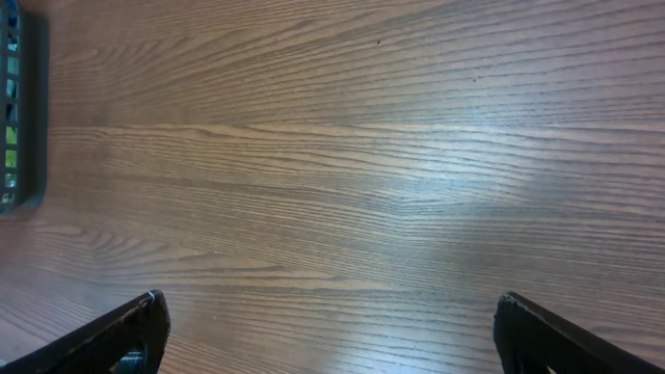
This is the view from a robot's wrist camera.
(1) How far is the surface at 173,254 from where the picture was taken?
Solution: The z-distance from the camera to the surface at 173,254 is 459 millimeters.
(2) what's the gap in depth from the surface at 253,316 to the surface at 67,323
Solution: The offset in depth of the surface at 67,323 relative to the surface at 253,316 is 139 millimeters.
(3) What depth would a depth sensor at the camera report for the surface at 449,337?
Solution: The surface at 449,337 is at a depth of 322 millimeters.
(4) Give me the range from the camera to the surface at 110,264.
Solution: The surface at 110,264 sits 508 millimeters from the camera.
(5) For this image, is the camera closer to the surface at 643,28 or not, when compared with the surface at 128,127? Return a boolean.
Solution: True
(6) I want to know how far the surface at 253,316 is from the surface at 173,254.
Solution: The Euclidean distance from the surface at 253,316 to the surface at 173,254 measures 147 millimeters.
